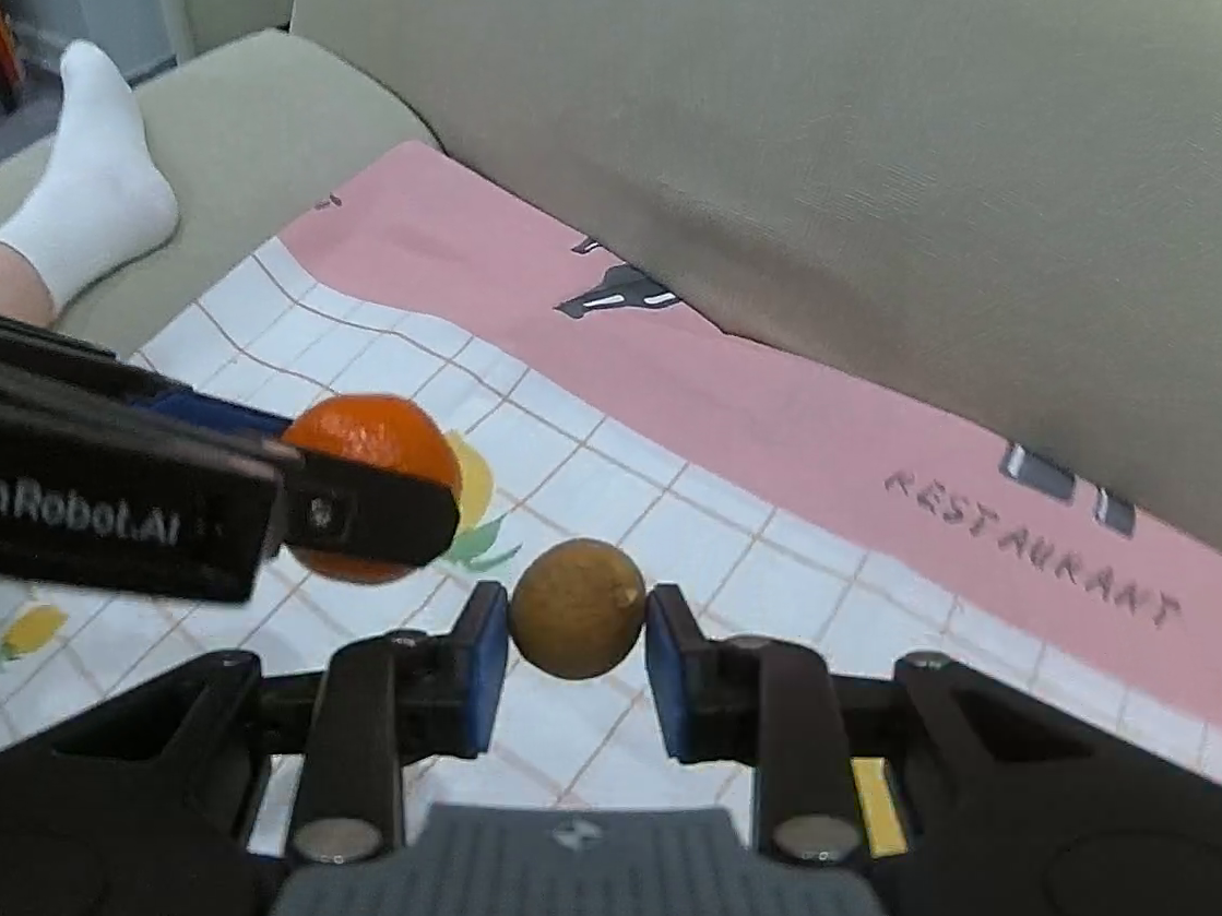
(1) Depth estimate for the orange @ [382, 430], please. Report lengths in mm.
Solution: Approximately 158 mm.
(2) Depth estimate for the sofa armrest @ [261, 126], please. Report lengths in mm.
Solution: Approximately 558 mm.
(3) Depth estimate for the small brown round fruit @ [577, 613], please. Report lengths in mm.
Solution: Approximately 132 mm.
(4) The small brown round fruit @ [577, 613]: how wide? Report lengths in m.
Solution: 0.022 m or so.
